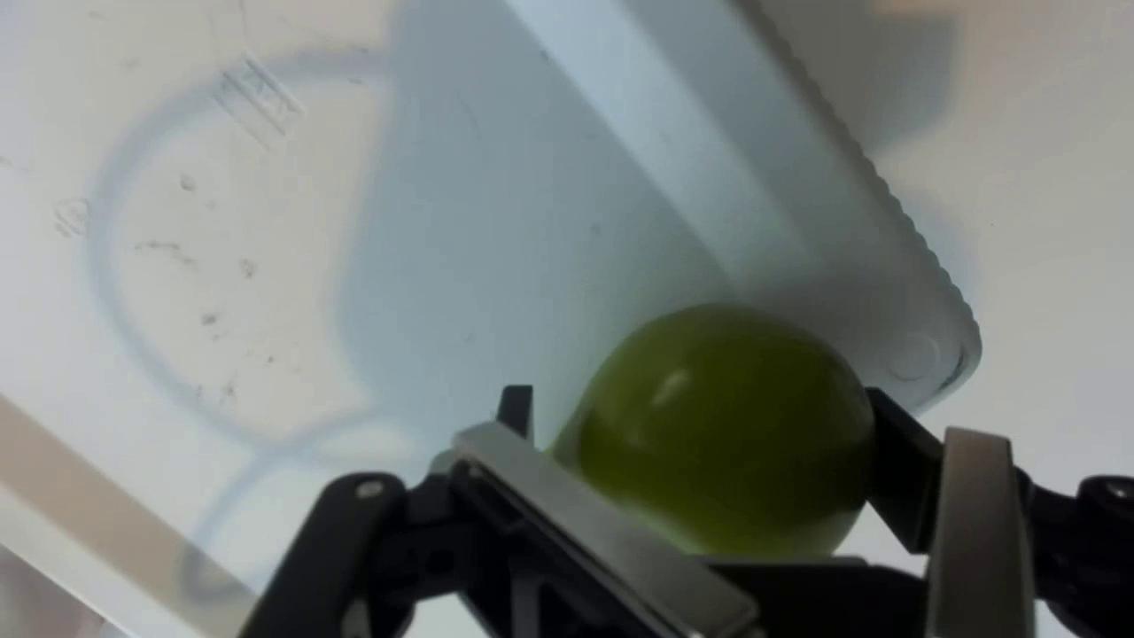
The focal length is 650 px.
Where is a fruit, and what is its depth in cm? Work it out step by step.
Location: (718, 432)
Endpoints: (611, 354), (857, 513)
Span in pixels = √((857 − 611)² + (513 − 354)²) = 293 px
True span ≈ 6.6 cm
Depth = focal length × true span / span in pixels = 650 × 6.6 / 293 = 14.6 cm
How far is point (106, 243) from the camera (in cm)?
17.7
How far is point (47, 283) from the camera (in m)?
0.182
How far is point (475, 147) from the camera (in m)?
0.164
